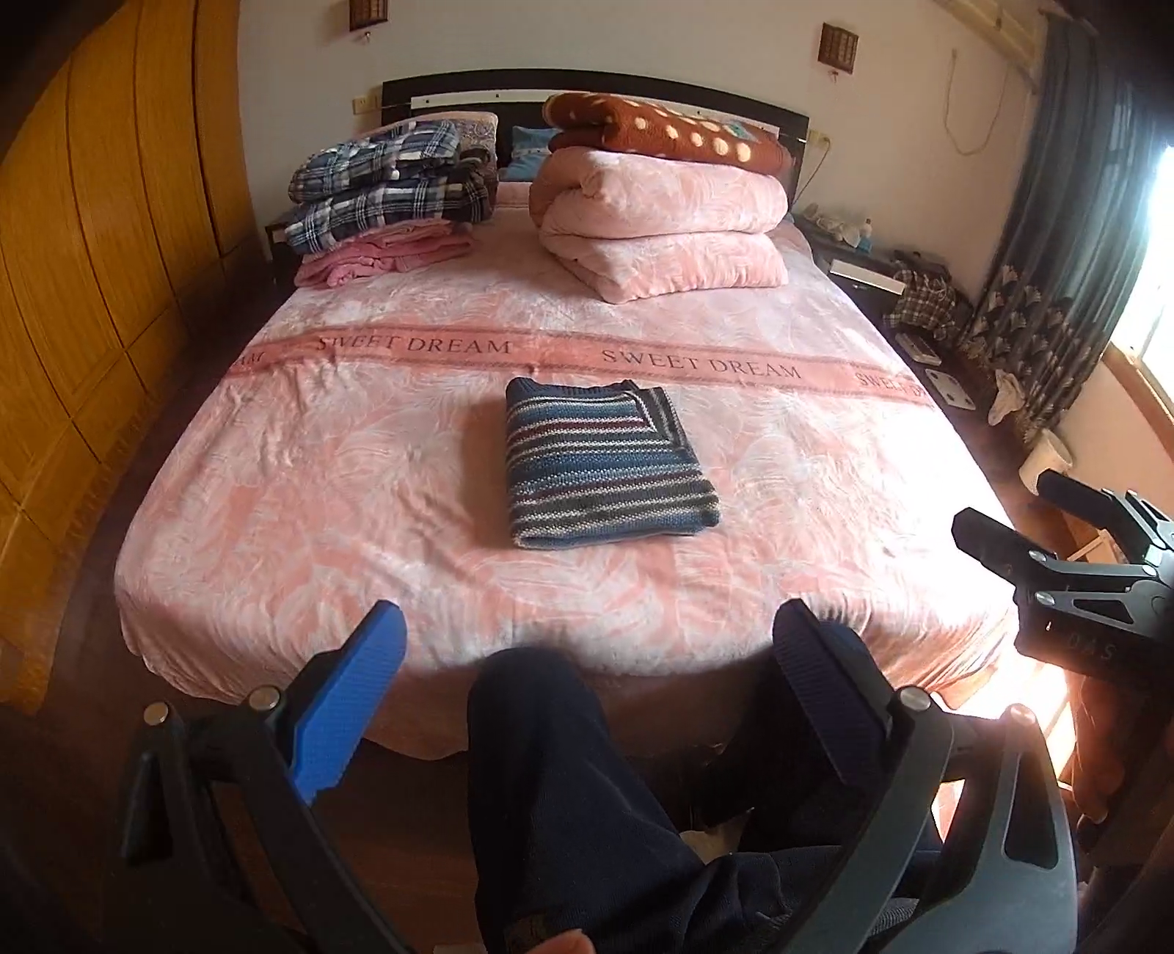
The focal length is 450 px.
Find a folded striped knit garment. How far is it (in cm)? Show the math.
Location: (606, 462)
Opposite edges: (506, 465), (693, 451)
Apparent span = sqrt((693 - 506)**2 + (465 - 451)**2) = 188 px
Real span ~ 24.9 cm
Distance = focal length * real span / apparent span = 450 * 24.9 / 188 = 59.6 cm
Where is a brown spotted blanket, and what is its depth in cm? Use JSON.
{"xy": [673, 131], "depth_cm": 75.0}
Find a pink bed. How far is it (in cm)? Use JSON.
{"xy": [294, 477], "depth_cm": 57.0}
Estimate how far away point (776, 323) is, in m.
1.004
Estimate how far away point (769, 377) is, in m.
0.840
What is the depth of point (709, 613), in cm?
49.8
